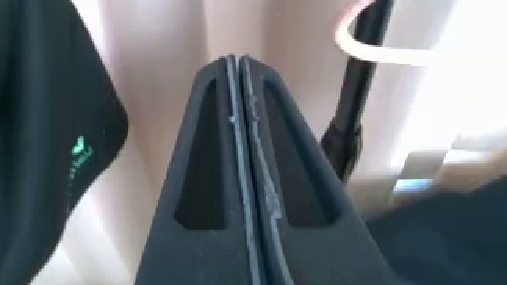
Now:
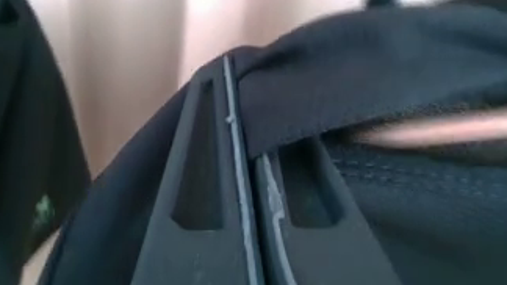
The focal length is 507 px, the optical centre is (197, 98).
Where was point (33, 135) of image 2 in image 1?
[49, 68]
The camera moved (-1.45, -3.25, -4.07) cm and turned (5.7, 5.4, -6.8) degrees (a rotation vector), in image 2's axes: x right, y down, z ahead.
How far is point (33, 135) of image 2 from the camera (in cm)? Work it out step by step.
Match in image 1: (49, 68)
Lens distortion: small
Corrected for the turn = (49, 68) rotated by (-5.7, -5.4, 6.8) degrees = (-2, 98)
Parallax in y = 98 - 135 = -37 px
Pixels from centre = 98 - 98 = 0 px
Depth = (focal length * move down - pixels from centre * move ahead) / parallax = (507 * (-3.25) - 0 * (-4.07)) / (-37) = (-1647.75 - 0) / (-37) = -1647.75 / (-37) = 44.5 cm
